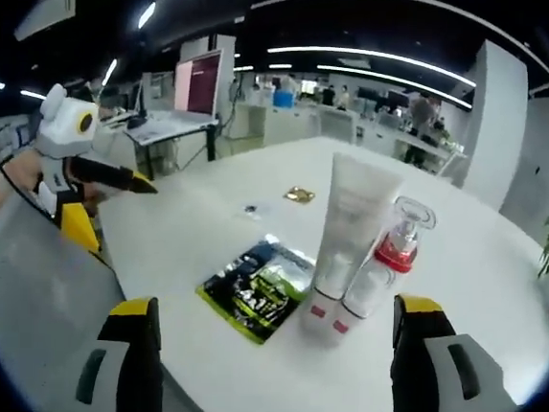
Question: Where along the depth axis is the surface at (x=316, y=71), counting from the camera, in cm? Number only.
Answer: 430.6

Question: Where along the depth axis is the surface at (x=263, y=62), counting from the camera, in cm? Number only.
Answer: 425.1

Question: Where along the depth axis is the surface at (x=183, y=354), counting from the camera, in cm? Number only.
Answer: 16.4

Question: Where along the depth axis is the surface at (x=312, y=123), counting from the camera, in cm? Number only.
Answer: 234.7

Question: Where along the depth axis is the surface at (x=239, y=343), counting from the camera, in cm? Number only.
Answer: 18.7

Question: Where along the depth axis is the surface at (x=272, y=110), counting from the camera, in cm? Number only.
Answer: 277.0

